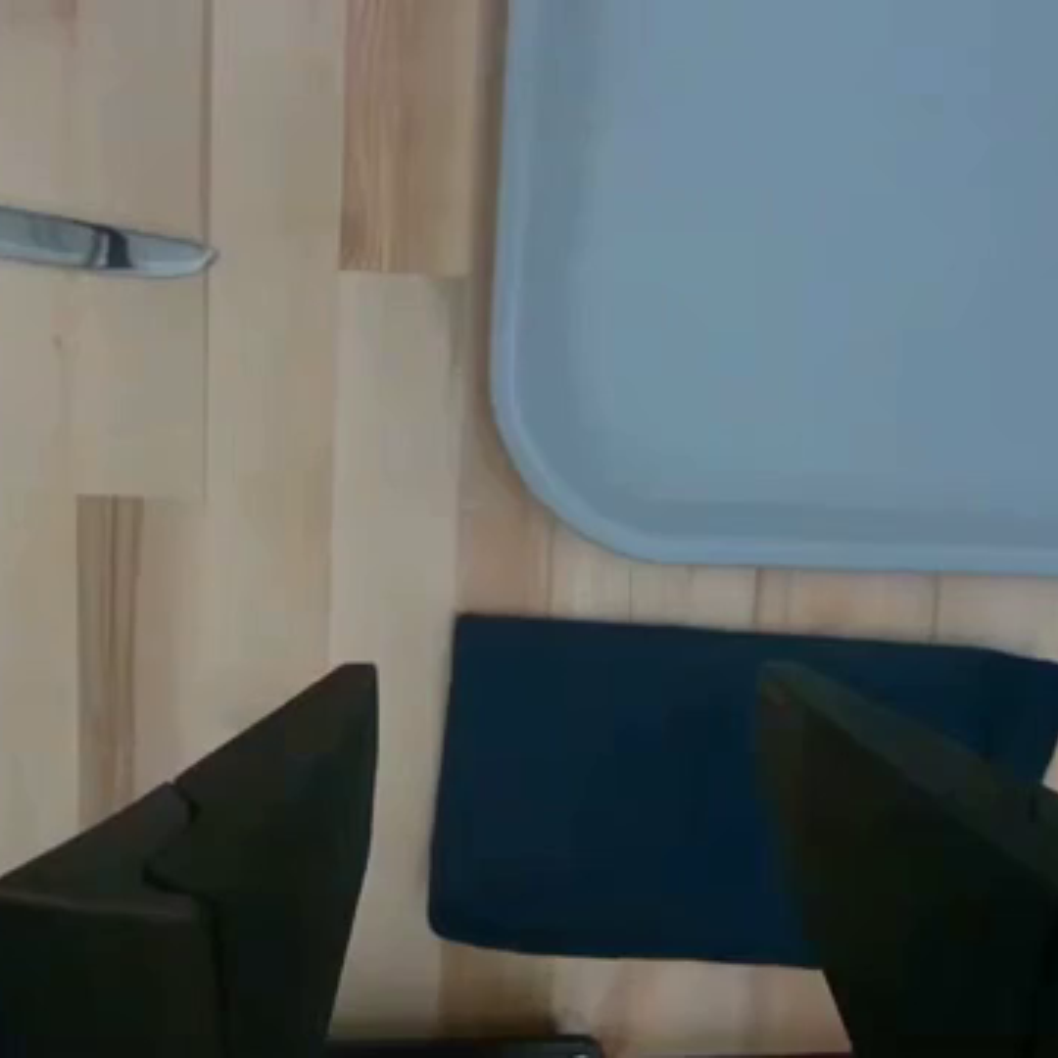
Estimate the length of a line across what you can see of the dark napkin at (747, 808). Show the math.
Real span ≈ 12.4 cm
Edge pixels: (738, 961), (759, 633)
Span in pixels = √((759 - 738)² + (961 - 633)²) = 329 px
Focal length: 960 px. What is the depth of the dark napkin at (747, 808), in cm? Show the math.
Distance from the camera = focal length × real span / span in pixels = 960 × 12.4 / 329 = 36.2 cm
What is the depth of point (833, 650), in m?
0.349
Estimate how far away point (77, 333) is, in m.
0.320
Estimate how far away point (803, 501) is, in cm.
34.8
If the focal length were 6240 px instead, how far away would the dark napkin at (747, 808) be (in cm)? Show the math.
Distance from the camera = focal length × real span / span in pixels = 6240 × 12.4 / 329 = 235.2 cm
